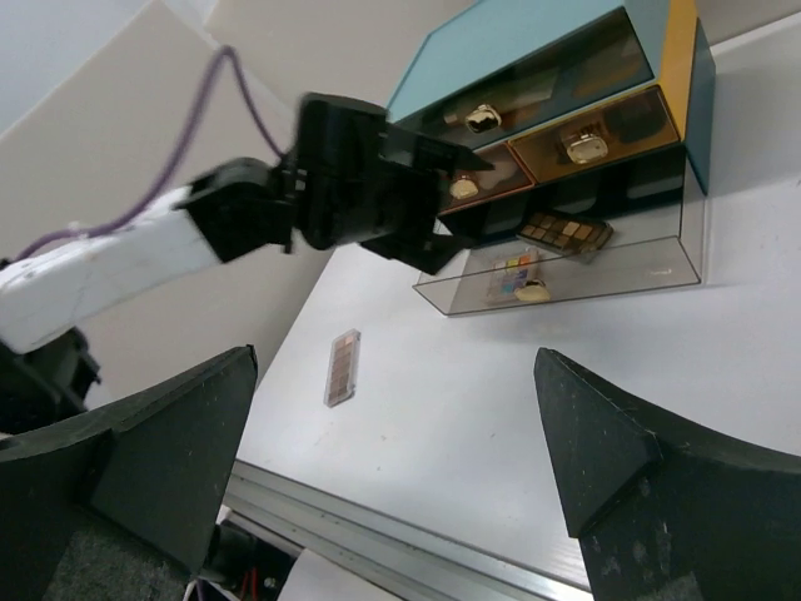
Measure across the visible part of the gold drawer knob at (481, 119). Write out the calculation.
Actual size: about 3.8 cm
Opposite edges: (467, 127), (497, 111)
Size in pixels = sqrt((497 - 467)^2 + (127 - 111)^2) = 34 px
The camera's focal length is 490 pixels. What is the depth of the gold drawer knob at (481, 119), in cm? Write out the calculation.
Distance = focal length * actual size / size in pixels = 490 * 3.8 / 34 = 54.8 cm
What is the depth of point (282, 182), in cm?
38.5
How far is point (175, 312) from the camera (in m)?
0.886
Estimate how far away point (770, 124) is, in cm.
53.0
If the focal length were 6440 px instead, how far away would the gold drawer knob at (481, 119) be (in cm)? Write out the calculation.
Distance = focal length * actual size / size in pixels = 6440 * 3.8 / 34 = 719.8 cm
